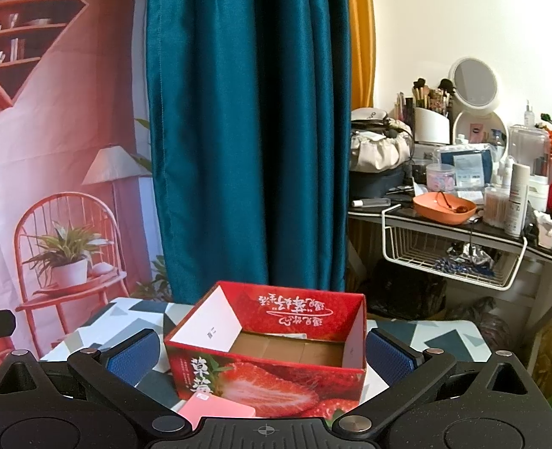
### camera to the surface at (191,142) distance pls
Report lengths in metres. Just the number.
0.627

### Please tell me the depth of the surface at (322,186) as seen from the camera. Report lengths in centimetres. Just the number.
70.6

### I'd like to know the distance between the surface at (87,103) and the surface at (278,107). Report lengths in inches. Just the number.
28.7

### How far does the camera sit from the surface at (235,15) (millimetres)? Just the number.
507

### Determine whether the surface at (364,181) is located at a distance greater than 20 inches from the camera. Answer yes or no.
Yes

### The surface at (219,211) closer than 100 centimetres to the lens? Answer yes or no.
Yes

